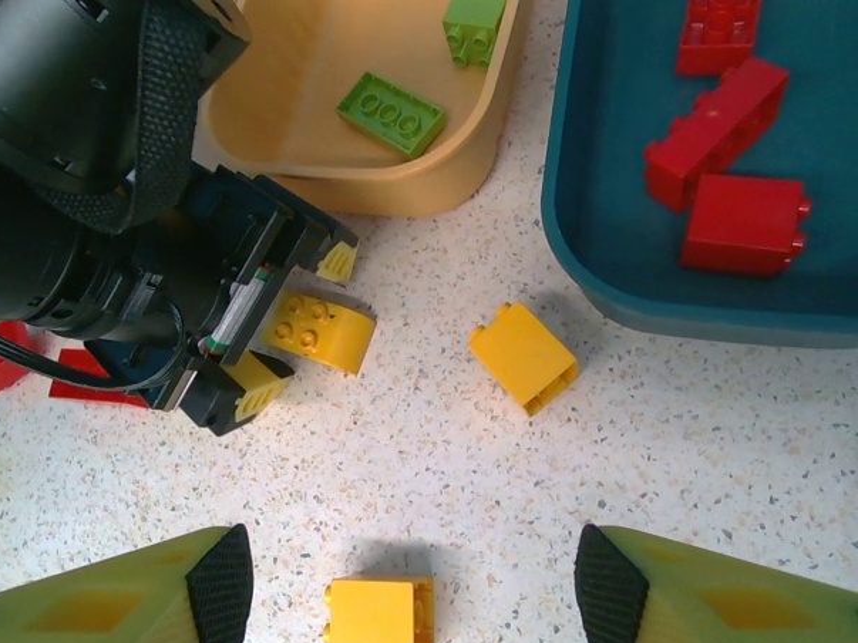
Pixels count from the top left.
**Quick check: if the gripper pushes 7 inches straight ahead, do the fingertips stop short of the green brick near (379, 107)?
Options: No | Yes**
Yes

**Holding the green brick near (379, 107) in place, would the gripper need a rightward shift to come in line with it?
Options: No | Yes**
No

